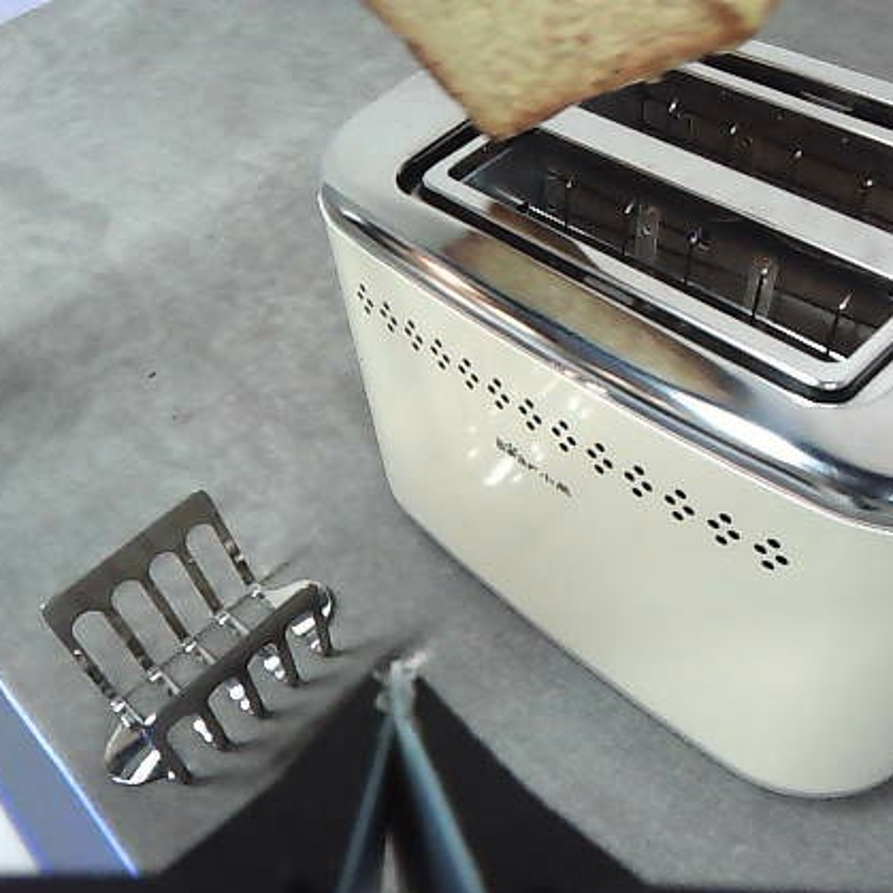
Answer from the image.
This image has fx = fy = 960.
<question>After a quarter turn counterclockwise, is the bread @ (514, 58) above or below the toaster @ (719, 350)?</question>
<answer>below</answer>
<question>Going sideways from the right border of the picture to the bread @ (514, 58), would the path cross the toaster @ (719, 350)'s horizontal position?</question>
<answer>yes</answer>
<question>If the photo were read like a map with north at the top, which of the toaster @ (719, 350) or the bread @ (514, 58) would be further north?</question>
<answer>the bread</answer>
